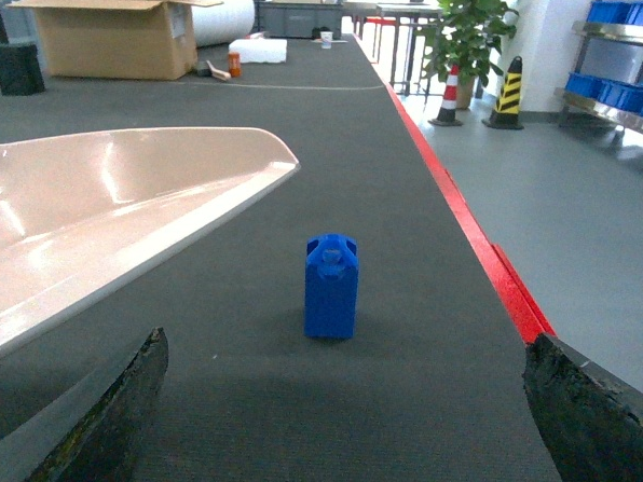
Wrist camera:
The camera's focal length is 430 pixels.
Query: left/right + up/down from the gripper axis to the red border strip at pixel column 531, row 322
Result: Move the gripper 20.8 centimetres right and 21.6 centimetres down.
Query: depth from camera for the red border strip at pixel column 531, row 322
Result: It's 41.8 centimetres away.
